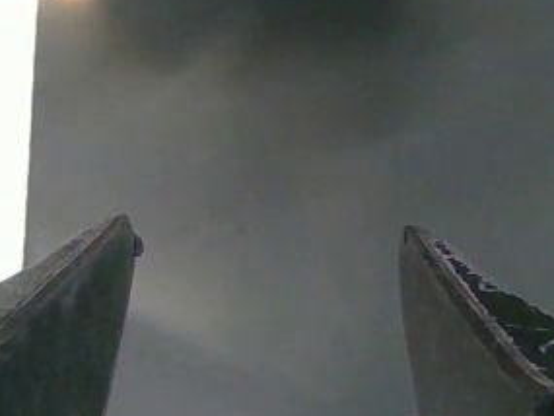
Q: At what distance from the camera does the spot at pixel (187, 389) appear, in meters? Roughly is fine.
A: 0.26 meters
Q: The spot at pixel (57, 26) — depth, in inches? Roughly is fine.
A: 8 inches
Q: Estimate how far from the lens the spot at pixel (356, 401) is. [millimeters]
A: 262 millimeters
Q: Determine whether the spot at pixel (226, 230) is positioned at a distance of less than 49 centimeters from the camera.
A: yes
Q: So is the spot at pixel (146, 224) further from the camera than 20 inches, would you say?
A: no
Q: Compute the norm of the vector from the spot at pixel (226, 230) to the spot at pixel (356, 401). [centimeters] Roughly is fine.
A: 8 centimeters
